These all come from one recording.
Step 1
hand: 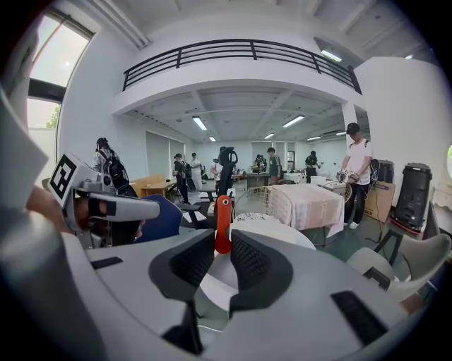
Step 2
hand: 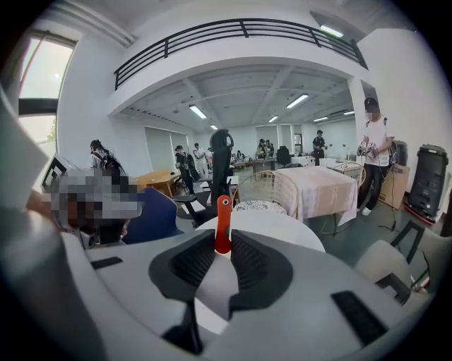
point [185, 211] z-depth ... 1.02 meters
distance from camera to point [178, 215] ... 1.05 meters
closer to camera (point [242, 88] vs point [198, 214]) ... Point [198, 214]
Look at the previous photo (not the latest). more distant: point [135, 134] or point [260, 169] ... Point [260, 169]
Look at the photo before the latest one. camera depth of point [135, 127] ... 2.36 meters
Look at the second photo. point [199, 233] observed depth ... 0.10 meters
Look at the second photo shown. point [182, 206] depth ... 1.13 meters
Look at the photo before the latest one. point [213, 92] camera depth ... 2.06 meters
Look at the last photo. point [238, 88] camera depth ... 2.37 meters
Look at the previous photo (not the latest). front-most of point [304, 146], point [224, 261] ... Point [224, 261]
